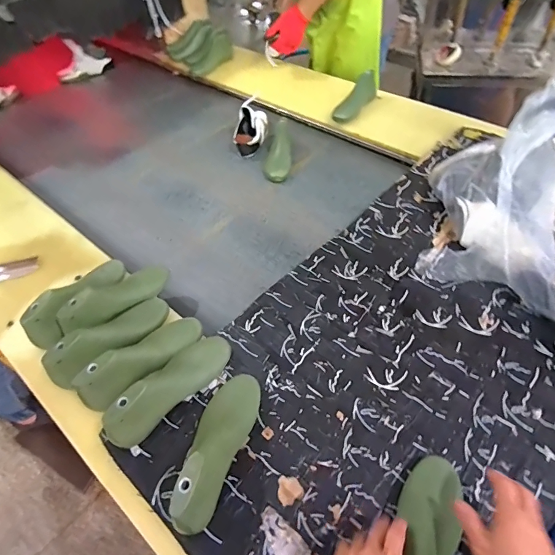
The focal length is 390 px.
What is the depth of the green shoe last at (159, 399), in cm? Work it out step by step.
Edge pixels: (106, 440), (223, 338)
True size ≈ 25.2 cm
Apparent size = sqrt((223 - 106)^2 + (440 - 338)^2) = 155 px
Distance from the camera = focal length * true size / apparent size = 390 * 25.2 / 155 = 63.4 cm
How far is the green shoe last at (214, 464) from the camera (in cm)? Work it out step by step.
Edge pixels: (251, 375), (178, 533)
True size ≈ 24.9 cm
Apparent size = sqrt((251 - 178)^2 + (533 - 375)^2) = 174 px
Distance from the camera = focal length * true size / apparent size = 390 * 24.9 / 174 = 55.8 cm
